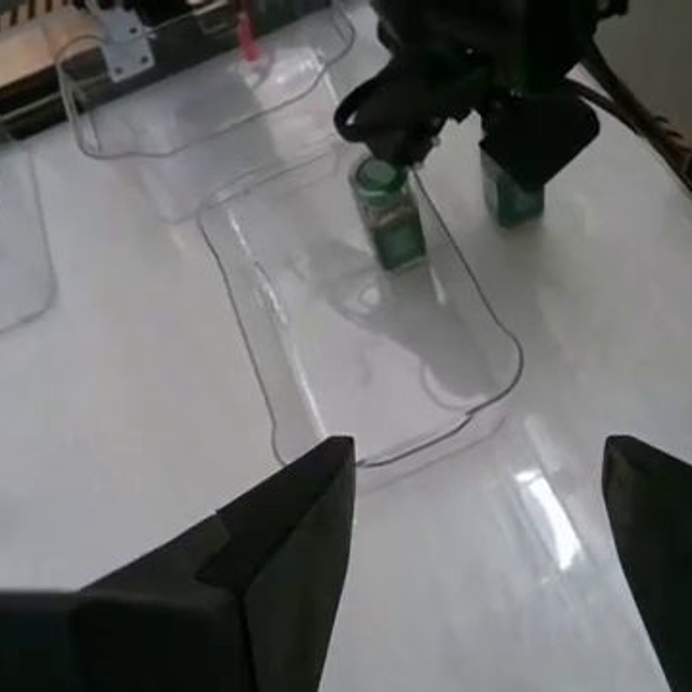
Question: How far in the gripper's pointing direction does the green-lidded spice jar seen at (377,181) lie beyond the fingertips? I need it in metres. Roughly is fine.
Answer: About 0.37 metres, forward only.

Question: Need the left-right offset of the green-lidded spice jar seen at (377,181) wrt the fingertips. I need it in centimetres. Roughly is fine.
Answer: Looks like 5 centimetres to the left.

